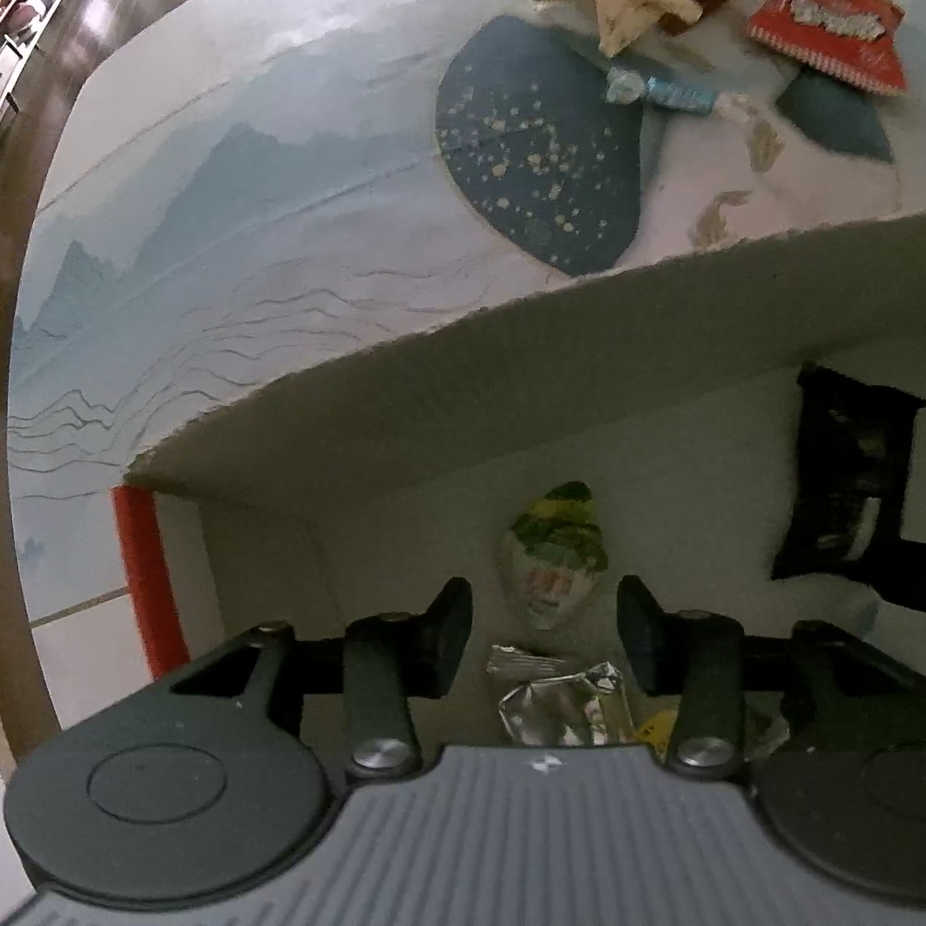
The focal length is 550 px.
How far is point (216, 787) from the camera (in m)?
0.047
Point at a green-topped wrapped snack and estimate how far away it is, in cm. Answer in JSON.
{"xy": [554, 549], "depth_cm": 18.0}
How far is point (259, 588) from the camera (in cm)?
14.1
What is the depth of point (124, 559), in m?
0.095
